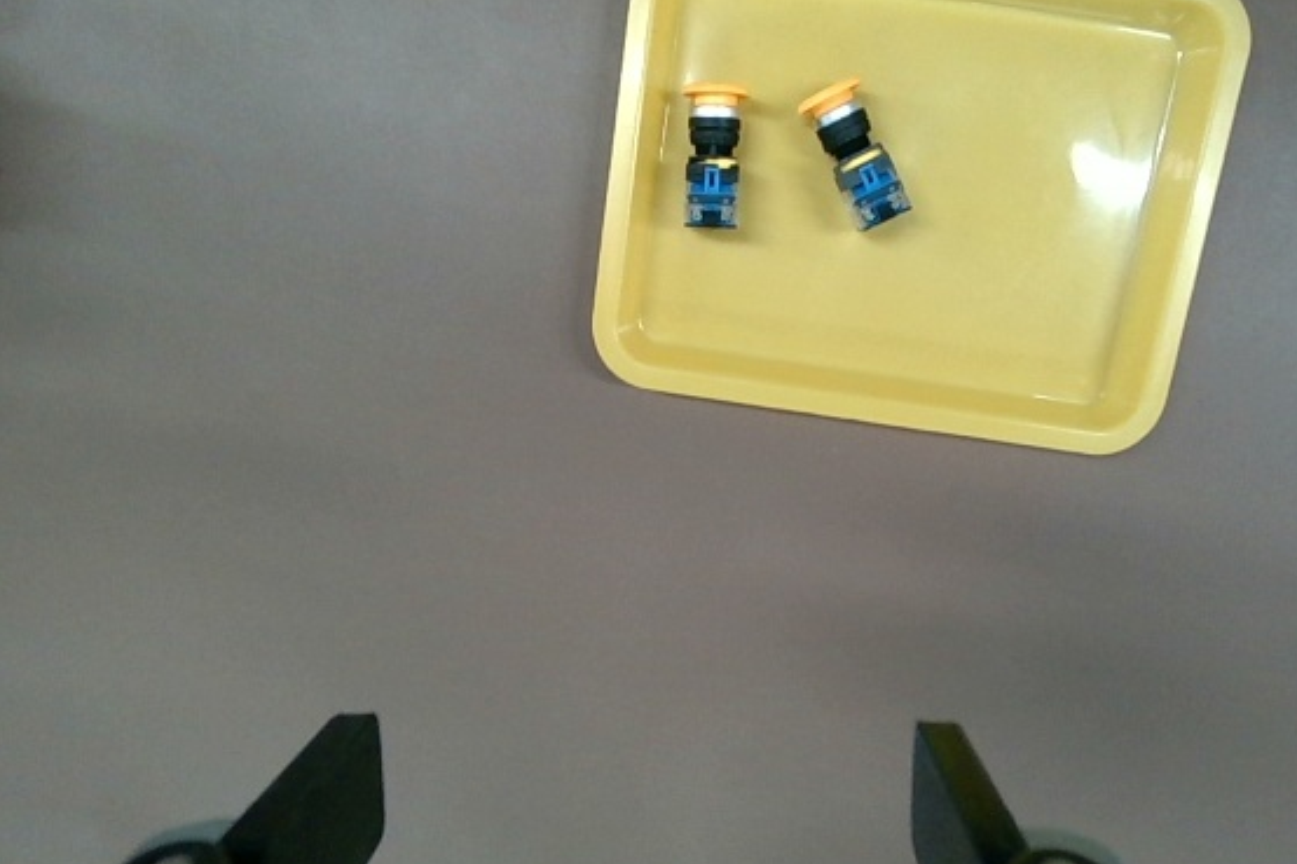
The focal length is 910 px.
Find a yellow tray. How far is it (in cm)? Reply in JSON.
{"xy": [1050, 92], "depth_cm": 51.3}
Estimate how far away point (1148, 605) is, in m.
0.567
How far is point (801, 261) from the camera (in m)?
0.537
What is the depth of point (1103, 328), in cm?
53.8
